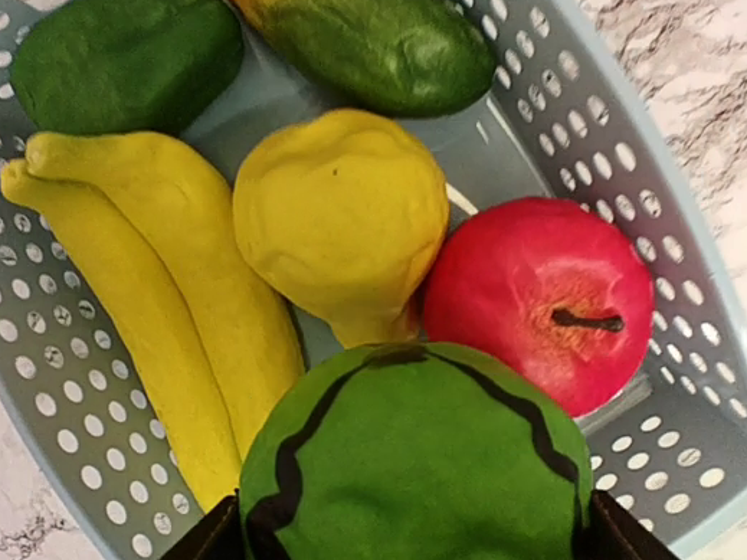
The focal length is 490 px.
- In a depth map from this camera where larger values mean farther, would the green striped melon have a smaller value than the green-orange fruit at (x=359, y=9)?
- Yes.
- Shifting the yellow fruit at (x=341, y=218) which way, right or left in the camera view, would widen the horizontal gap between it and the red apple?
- Left.
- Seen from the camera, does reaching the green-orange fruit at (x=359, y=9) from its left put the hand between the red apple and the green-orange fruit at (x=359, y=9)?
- No.
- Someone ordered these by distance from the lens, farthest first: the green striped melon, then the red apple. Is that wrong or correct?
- Wrong.
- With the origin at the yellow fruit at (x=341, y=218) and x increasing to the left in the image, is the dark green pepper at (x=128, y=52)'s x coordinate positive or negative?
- Positive.
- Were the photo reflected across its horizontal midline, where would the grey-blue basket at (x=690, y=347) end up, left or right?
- Right.
